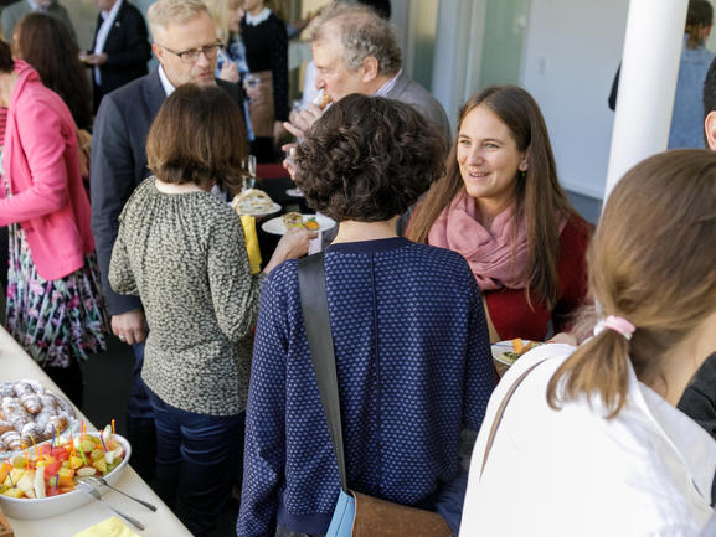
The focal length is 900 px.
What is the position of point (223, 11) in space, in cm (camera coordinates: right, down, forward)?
(-98, -187, 661)

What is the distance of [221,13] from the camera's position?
6.59 m

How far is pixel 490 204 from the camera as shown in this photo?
2383 mm

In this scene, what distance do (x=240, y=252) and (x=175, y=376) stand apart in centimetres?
40

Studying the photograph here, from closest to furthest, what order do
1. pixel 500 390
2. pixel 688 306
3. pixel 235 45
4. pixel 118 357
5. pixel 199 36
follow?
1. pixel 688 306
2. pixel 500 390
3. pixel 199 36
4. pixel 118 357
5. pixel 235 45

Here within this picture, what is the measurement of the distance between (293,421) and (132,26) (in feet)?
18.9

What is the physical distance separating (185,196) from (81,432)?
628mm

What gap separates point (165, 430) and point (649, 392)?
1.81 meters

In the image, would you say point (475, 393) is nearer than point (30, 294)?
Yes

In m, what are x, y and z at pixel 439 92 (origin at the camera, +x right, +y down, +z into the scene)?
(0.86, -1.84, 9.49)

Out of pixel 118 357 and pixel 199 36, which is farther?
pixel 118 357

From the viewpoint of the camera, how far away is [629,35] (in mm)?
2265

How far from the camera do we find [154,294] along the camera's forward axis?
233 cm

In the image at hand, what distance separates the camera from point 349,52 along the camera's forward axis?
2764 millimetres

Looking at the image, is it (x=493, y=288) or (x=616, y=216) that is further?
(x=493, y=288)

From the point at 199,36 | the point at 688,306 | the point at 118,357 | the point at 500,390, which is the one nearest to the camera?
the point at 688,306

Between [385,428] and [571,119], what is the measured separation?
693cm

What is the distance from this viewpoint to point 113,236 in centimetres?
276

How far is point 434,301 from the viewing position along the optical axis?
1643 mm

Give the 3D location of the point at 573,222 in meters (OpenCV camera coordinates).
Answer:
(0.57, -0.12, 2.38)

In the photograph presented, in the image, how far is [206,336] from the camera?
2.35 metres

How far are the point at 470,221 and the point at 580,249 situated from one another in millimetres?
298

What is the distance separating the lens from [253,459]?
5.87 ft
